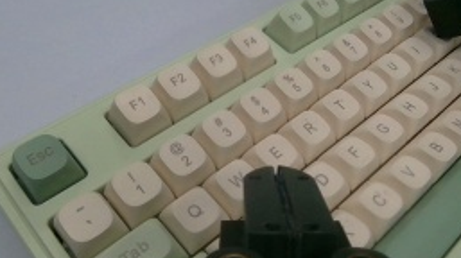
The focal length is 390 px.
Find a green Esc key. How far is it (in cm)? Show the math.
Position in the image: (49, 171)
Edges: (29, 139), (60, 190)
Apparent size = sqrt((60 - 29)**2 + (190 - 139)**2) = 60 px
Physical size ~ 1.9 cm
Distance = focal length * physical size / apparent size = 390 * 1.9 / 60 = 12.3 cm
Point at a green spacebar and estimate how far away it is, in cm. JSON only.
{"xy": [420, 237], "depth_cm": 13.3}
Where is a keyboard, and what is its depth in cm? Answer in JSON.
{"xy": [429, 124], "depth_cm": 16.8}
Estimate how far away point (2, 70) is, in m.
0.202
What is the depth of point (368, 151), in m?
0.148
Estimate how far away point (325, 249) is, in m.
0.075
